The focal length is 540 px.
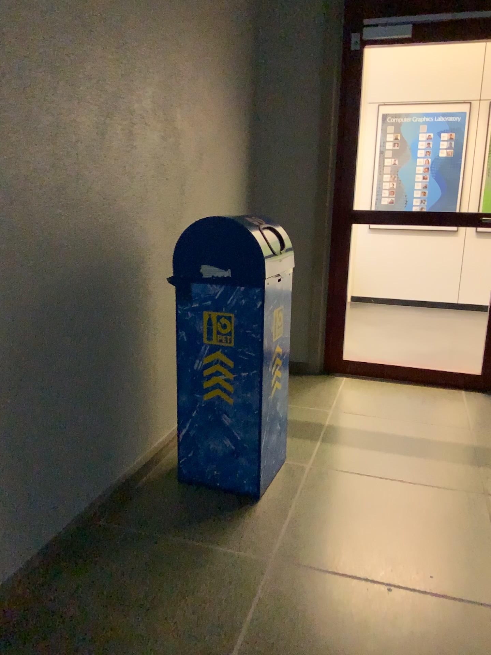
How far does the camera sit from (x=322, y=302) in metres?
3.61

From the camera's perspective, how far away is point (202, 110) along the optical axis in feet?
8.67

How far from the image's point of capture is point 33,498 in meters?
1.65

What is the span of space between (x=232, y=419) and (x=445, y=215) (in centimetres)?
210

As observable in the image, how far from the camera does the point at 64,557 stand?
1751 millimetres

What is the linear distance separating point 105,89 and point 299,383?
2.20 meters

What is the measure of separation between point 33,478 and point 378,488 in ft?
4.42

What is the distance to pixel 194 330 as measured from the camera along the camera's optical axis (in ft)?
6.85

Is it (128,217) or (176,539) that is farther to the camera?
(128,217)

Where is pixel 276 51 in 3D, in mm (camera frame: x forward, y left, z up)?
(3338, -195, 1656)

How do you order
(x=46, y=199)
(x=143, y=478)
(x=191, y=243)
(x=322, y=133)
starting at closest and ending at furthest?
(x=46, y=199) → (x=191, y=243) → (x=143, y=478) → (x=322, y=133)

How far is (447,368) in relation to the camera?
3.66 meters

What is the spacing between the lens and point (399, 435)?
2.74 meters

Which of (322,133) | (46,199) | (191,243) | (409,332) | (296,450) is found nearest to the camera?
(46,199)

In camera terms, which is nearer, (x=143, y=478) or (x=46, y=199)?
(x=46, y=199)

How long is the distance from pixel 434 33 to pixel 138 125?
2056 millimetres

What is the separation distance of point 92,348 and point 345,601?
115 centimetres

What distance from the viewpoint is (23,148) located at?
1.48 m

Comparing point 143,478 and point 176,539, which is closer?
point 176,539

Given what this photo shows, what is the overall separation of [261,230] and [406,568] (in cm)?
127

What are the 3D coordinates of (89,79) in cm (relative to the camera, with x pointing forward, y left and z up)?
(174, 50, 77)

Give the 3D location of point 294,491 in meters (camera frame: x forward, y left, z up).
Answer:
(2.20, -0.20, -0.69)

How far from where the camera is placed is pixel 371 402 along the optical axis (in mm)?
3178
